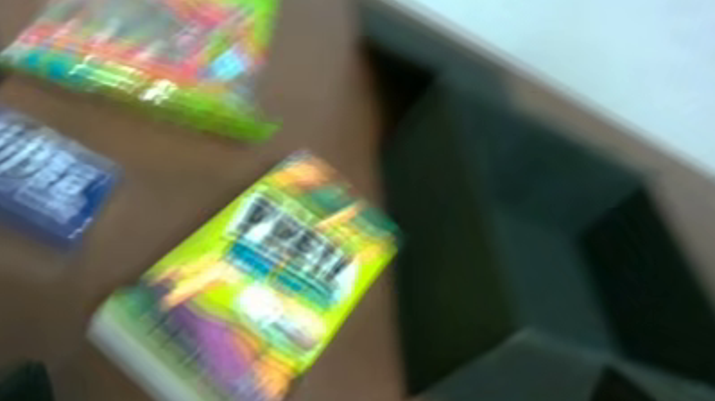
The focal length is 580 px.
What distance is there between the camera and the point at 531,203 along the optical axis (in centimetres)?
46.1

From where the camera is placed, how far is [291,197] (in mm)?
300

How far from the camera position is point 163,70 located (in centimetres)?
31.1

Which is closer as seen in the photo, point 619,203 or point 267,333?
point 267,333

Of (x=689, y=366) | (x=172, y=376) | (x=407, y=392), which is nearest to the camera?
(x=172, y=376)

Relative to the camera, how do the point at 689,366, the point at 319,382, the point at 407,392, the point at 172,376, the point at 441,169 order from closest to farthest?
1. the point at 172,376
2. the point at 319,382
3. the point at 407,392
4. the point at 441,169
5. the point at 689,366

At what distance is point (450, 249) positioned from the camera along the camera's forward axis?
306 mm

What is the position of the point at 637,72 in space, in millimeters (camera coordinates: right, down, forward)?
(340, -157, 732)

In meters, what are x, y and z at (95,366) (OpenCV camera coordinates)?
(-0.103, 0.065, 0.222)

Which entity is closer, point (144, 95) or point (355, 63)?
point (144, 95)

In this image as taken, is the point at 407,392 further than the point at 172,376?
Yes

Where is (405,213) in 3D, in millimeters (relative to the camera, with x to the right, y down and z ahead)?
(28, 8, 355)

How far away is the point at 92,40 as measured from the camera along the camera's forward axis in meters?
0.30

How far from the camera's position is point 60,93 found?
29.4 cm

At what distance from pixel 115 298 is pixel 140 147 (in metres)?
0.11

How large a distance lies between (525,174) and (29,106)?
32.9 centimetres

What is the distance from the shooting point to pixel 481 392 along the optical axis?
0.967ft

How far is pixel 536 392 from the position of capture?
0.30m

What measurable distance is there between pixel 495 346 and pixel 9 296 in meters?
0.20

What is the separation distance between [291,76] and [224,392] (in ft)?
0.87

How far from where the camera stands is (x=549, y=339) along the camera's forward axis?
0.26m

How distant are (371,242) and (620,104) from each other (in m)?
0.57

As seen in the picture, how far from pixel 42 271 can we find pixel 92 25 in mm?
142
